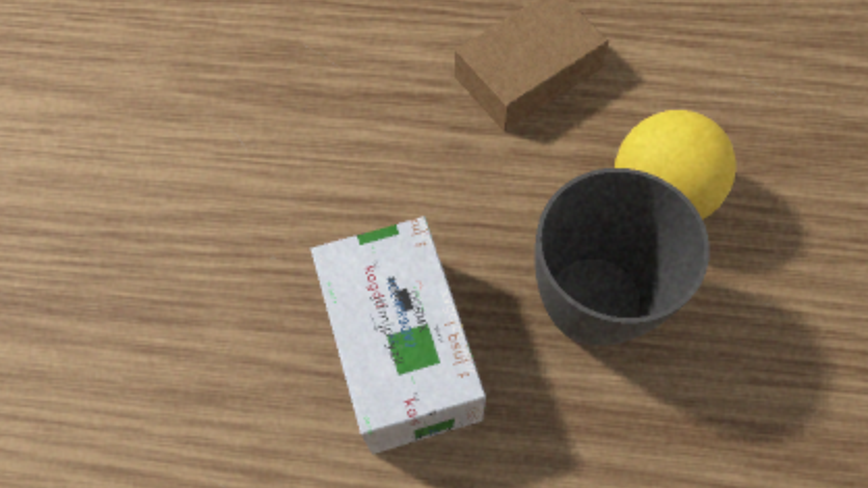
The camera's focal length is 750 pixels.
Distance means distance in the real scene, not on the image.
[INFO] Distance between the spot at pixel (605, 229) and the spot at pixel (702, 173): 0.059 meters
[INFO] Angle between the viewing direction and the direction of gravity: 26 degrees
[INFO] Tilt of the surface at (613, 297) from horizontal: 0 degrees
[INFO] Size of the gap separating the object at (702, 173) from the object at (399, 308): 0.115 meters
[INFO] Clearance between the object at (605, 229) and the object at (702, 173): 0.013 meters
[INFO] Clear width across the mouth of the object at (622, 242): 0.079 meters
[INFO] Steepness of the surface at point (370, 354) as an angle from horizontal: 0 degrees
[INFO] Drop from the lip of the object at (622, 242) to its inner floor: 0.076 meters
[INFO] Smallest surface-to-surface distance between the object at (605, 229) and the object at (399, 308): 0.044 meters
